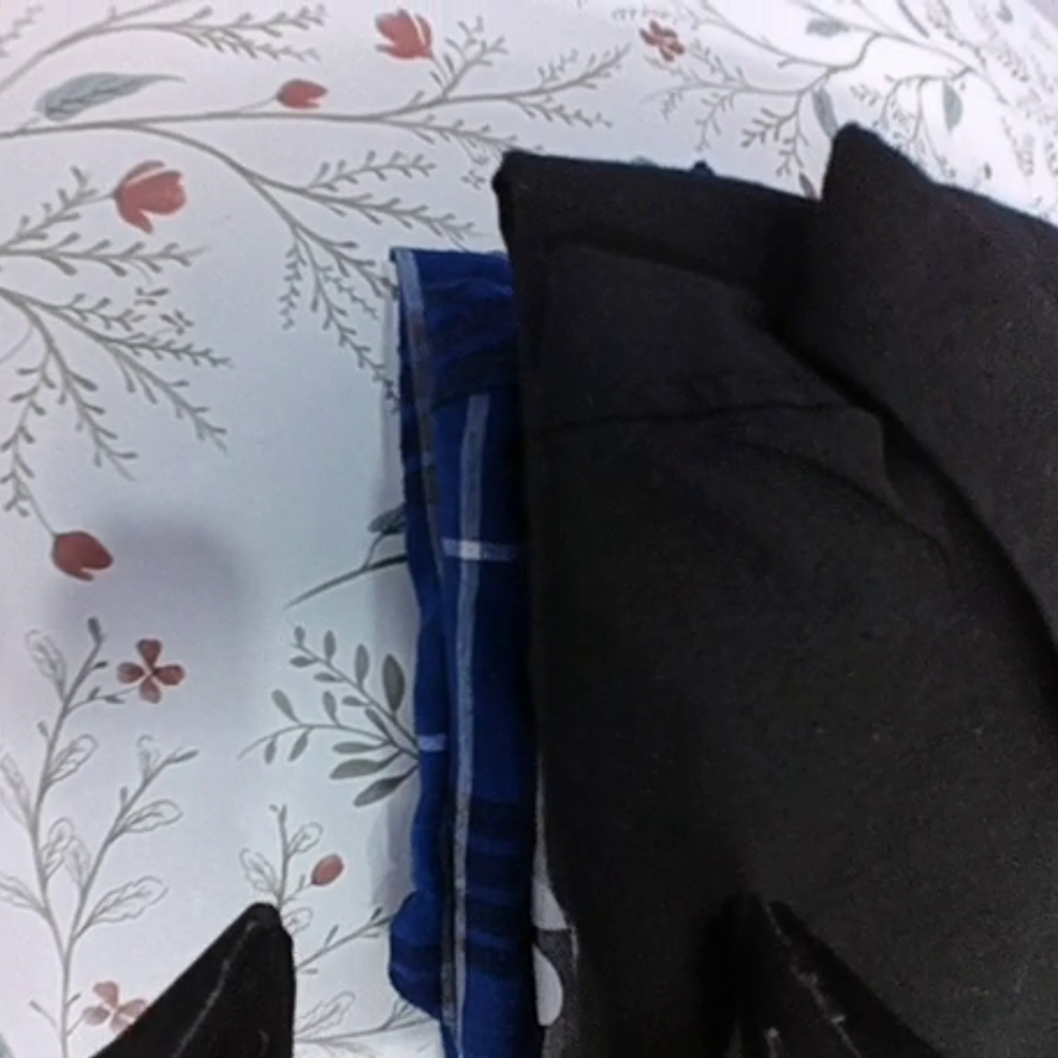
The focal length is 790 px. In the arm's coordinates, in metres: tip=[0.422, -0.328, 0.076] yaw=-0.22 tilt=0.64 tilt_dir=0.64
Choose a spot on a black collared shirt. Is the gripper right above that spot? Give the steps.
Black collared shirt: pixel (885, 670)
Going straight down, the gripper lands at: (369, 800)
Gap right in the image ≈ 0.043 m
Gap up in the image ≈ 0.035 m
Image right, in the arm's axes = (cos(yaw), sin(yaw)) = (cos(-0.22), sin(-0.22)) = (0.976, -0.218)
Image up, in the arm's axes = (-sin(yaw), cos(yaw)) = (0.218, 0.976)
Move = gap right * image right + gap up * image up = 0.043 * (0.976, -0.218) + 0.035 * (0.218, 0.976) = (0.050, 0.025) m
Target = tip + move = (0.422, -0.328) + (0.050, 0.025) = (0.472, -0.303) m
Length of the move = sqrt(0.050^2 + 0.025^2) = 0.056 m
Lined up (within 0.02 m)? 0.056 >= 0.02, so no
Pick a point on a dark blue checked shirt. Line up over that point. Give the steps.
Dark blue checked shirt: pixel (464, 931)
Going straight down, the gripper lands at: (369, 800)
Gap right in the image ≈ 0.011 m
Gap up in the image ≈ -0.021 m
Image right, in the arm's axes = (cos(yaw), sin(yaw)) = (cos(-0.22), sin(-0.22)) = (0.976, -0.218)
Image up, in the arm's axes = (-sin(yaw), cos(yaw)) = (0.218, 0.976)
Move = gap right * image right + gap up * image up = 0.011 * (0.976, -0.218) + (-0.021) * (0.218, 0.976) = (0.006, -0.023) m
Target = tip + move = (0.422, -0.328) + (0.006, -0.023) = (0.428, -0.351) m
Length of the move = sqrt(0.006^2 + (-0.023)^2) = 0.024 m
Lined up to begin with (within 0.02 m)? 0.024 >= 0.02, so no
